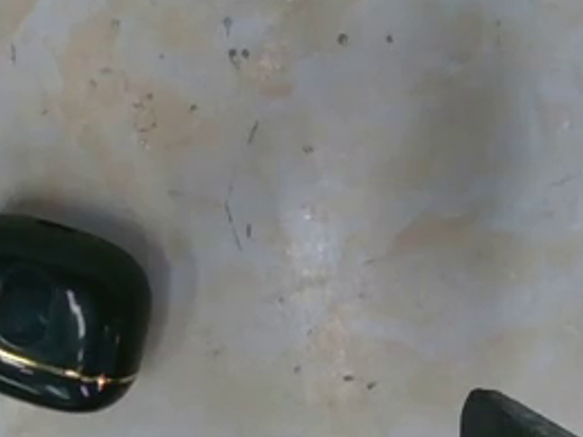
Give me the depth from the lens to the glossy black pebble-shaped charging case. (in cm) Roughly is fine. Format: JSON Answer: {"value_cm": 22}
